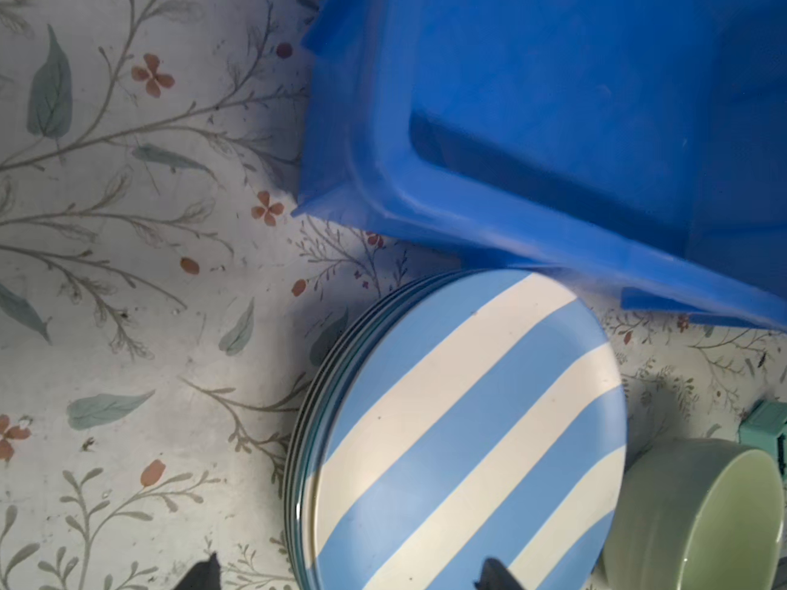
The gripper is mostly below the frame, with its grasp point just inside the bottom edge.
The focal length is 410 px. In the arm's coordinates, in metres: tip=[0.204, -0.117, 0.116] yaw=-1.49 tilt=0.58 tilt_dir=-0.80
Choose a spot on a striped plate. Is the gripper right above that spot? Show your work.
Striped plate: at (462, 462)
Where the gripper would land: (234, 443)
Offset right in the image ≈ 0.105 m
Offset up in the image ≈ -0.015 m
Image right, in the arm's axes = (cos(yaw), sin(yaw)) = (cos(-1.49), sin(-1.49)) = (0.081, -0.997)
Image up, in the arm's axes = (-sin(yaw), cos(yaw)) = (0.997, 0.081)
Move = offset right × image right + offset up × image up = 0.105 × (0.081, -0.997) + (-0.015) × (0.997, 0.081) = (-0.006, -0.106) m
New position = tip + move = (0.204, -0.117) + (-0.006, -0.106) = (0.198, -0.223) m
Distance to move = √((-0.006)² + (-0.106)²) = 0.106 m
Lined up (within 0.02 m)? 0.106 ≥ 0.02, so no
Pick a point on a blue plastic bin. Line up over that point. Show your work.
Blue plastic bin: at (648, 136)
Where the gripper would land: (234, 443)
Offset right in the image ≈ 0.296 m
Offset up in the image ≈ 0.171 m
Image right, in the arm's axes = (cos(yaw), sin(yaw)) = (cos(-1.49), sin(-1.49)) = (0.081, -0.997)
Image up, in the arm's axes = (-sin(yaw), cos(yaw)) = (0.997, 0.081)
Move = offset right × image right + offset up × image up = 0.296 × (0.081, -0.997) + 0.171 × (0.997, 0.081) = (0.194, -0.281) m
New position = tip + move = (0.204, -0.117) + (0.194, -0.281) = (0.398, -0.398) m
Distance to move = √(0.194² + (-0.281)²) = 0.341 m
Lined up before moving (within 0.02 m)? 0.341 ≥ 0.02, so no
